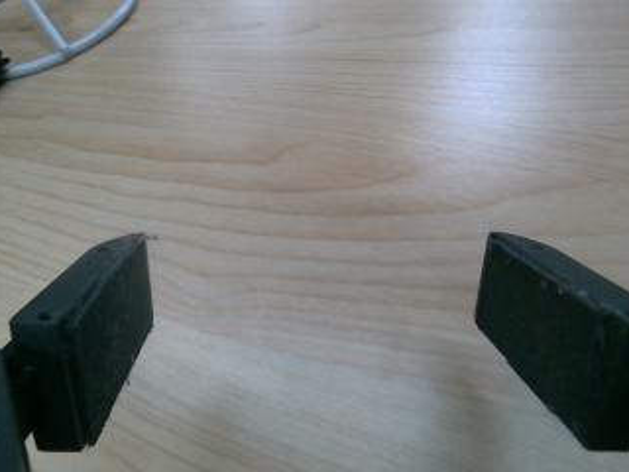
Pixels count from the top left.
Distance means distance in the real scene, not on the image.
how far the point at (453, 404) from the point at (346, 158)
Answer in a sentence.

The Euclidean distance from the point at (453, 404) to the point at (346, 158) measures 96 mm.

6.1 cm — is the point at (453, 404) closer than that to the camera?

No

